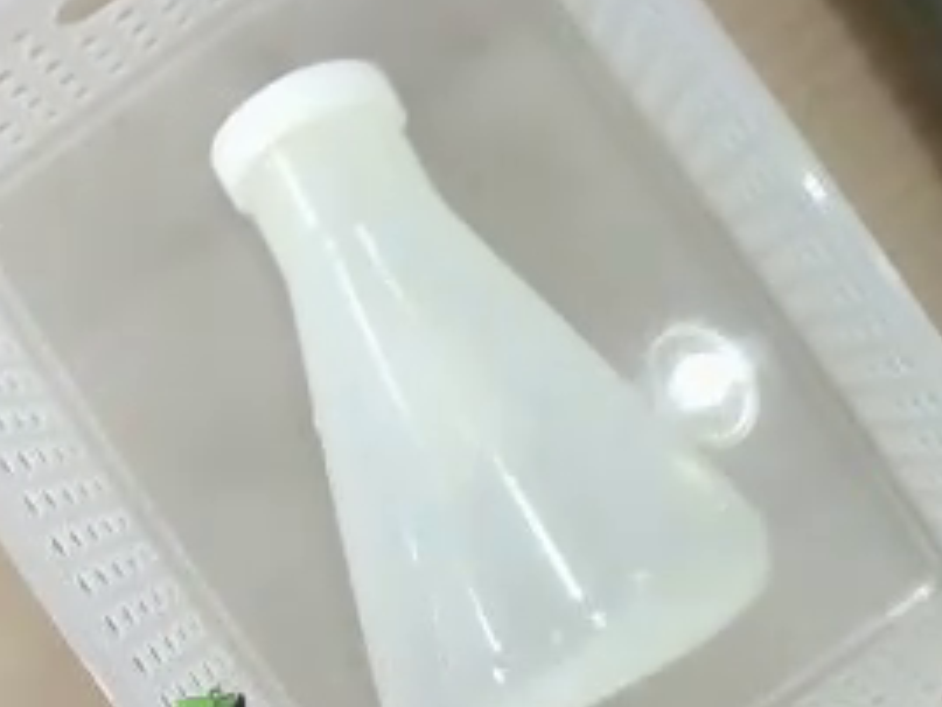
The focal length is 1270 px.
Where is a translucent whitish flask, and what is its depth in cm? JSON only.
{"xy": [544, 547], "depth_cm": 28.2}
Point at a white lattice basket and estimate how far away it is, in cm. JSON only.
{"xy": [15, 215], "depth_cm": 35.3}
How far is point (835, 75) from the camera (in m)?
0.371
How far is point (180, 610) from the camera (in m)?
0.338
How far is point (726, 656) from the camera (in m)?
0.359
